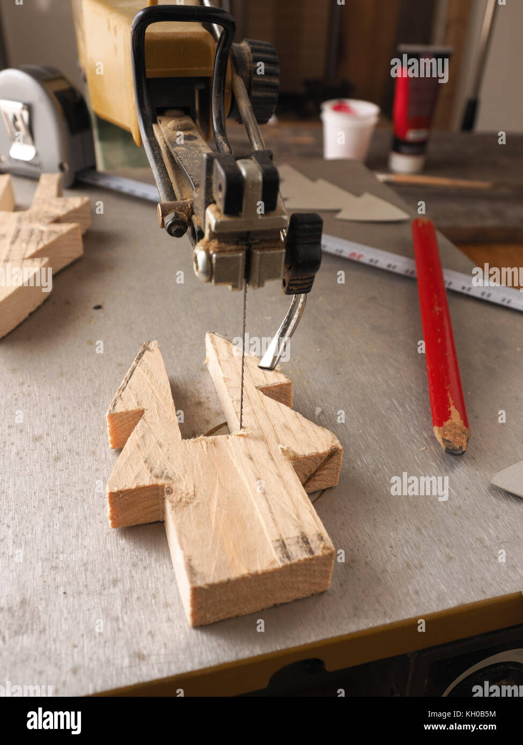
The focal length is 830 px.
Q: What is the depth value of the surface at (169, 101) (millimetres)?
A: Maybe 339 millimetres.
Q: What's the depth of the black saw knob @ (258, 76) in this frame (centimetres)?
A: The camera is 34.8 centimetres from the black saw knob @ (258, 76).
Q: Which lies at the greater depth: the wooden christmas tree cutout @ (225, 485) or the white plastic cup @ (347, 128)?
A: Probably the white plastic cup.
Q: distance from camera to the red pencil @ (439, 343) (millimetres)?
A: Approximately 365 millimetres.
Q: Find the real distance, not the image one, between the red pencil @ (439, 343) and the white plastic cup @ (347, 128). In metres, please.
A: ~0.314 metres
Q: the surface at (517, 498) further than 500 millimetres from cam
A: No.
